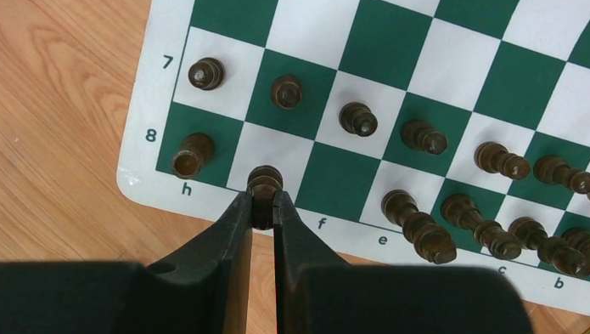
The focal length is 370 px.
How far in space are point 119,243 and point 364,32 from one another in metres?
0.169

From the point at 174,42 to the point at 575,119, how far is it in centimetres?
20.9

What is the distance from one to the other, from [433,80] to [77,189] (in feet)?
0.628

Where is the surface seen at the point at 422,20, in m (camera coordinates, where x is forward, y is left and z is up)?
(0.175, -0.061, 0.070)

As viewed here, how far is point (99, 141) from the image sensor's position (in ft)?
0.590

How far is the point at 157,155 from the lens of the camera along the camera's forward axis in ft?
0.601

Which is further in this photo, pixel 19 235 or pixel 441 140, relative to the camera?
pixel 19 235

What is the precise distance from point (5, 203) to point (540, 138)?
0.285 meters

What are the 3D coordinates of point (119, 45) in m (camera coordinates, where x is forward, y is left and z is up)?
(0.168, 0.084, 0.058)

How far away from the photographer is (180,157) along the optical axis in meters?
0.155

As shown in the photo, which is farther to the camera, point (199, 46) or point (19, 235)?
point (19, 235)

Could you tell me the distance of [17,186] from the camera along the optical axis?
0.183 metres

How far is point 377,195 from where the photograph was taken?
7.83 inches

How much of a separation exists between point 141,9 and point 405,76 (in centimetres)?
13.1

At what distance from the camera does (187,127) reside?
18.1 centimetres

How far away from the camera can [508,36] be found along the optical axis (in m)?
0.181

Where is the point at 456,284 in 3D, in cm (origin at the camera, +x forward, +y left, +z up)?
(3.4, -1.4, -1.0)

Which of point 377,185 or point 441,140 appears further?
point 377,185

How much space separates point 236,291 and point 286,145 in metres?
0.125

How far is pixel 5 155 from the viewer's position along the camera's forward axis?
0.178 meters

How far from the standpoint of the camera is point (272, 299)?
0.046m
